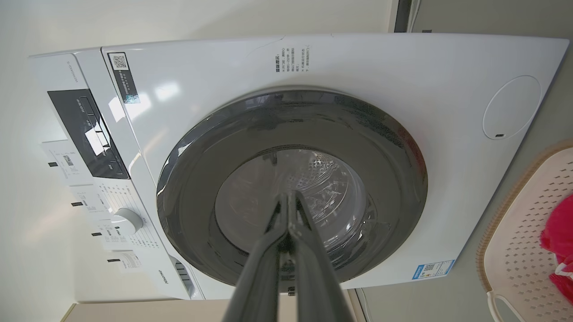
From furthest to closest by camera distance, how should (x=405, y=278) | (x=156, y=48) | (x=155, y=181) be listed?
(x=405, y=278), (x=155, y=181), (x=156, y=48)

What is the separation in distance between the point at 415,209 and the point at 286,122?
299 mm

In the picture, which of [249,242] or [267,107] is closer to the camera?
[267,107]

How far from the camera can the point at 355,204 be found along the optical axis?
1.486ft

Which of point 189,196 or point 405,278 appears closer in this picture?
point 189,196

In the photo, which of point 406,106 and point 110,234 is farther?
point 110,234

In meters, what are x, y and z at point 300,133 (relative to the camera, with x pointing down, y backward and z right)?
(-0.065, -0.325, 0.020)

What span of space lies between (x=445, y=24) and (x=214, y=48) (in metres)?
0.675

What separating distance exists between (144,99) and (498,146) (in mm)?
599

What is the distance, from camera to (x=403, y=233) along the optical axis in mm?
453

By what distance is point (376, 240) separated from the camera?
1.560ft

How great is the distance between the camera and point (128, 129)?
33.9 cm

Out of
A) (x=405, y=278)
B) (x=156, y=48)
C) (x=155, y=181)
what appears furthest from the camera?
(x=405, y=278)

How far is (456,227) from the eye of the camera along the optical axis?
0.506 meters

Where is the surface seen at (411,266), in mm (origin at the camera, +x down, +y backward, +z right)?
(225, -553, 314)

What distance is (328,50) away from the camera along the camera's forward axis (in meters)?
0.295

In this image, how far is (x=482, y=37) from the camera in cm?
29.7

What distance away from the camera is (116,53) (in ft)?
0.924

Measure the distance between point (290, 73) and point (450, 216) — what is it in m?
0.466

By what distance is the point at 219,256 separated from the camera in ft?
1.547

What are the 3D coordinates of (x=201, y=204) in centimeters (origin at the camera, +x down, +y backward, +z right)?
(4.6, -39.0, -15.0)

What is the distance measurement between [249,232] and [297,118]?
300 mm

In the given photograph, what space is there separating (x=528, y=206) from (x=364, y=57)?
0.329 m
